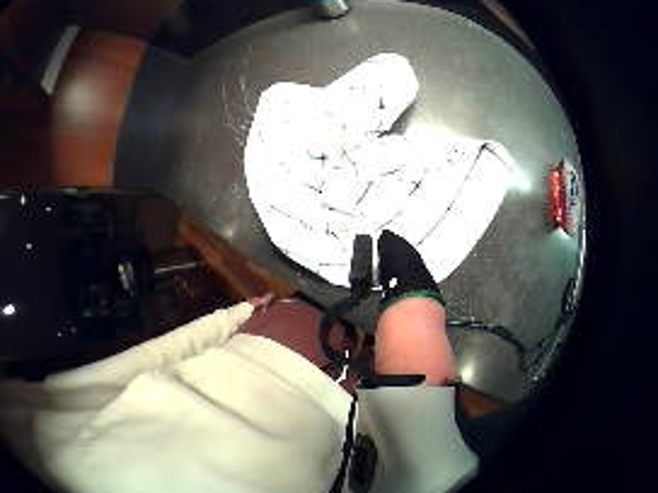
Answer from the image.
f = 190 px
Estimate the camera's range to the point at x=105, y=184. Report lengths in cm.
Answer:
33.6 centimetres.
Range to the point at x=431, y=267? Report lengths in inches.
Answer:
10.0 inches.
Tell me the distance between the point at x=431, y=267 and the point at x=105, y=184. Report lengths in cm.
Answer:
98.6 centimetres.
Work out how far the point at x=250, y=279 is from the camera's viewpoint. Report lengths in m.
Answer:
1.483 metres.
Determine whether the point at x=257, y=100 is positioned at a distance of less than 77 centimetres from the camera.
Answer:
Yes.
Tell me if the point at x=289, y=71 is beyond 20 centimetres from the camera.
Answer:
Yes.
